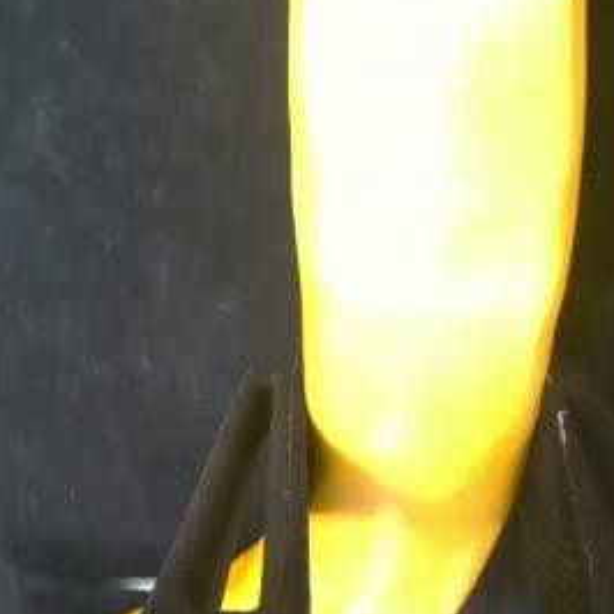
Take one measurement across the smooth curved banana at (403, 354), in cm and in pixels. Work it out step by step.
Actual size ≈ 3.3 cm
Edges: (305, 354), (548, 354)
Size in pixels = 548 - 305 = 243 px
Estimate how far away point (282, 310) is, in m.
0.125
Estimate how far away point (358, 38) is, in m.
0.080
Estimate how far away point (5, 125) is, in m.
0.105
